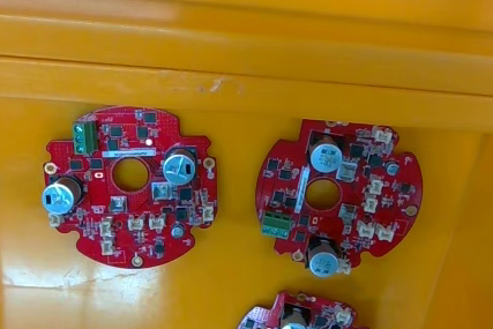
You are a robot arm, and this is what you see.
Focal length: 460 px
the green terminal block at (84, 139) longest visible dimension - 1.7 centimeters.
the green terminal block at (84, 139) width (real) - 1.1 centimeters.
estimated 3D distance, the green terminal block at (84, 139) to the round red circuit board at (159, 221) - 5.9 centimeters.
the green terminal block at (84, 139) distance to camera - 23.0 centimeters.
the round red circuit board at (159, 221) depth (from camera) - 24.8 centimeters.
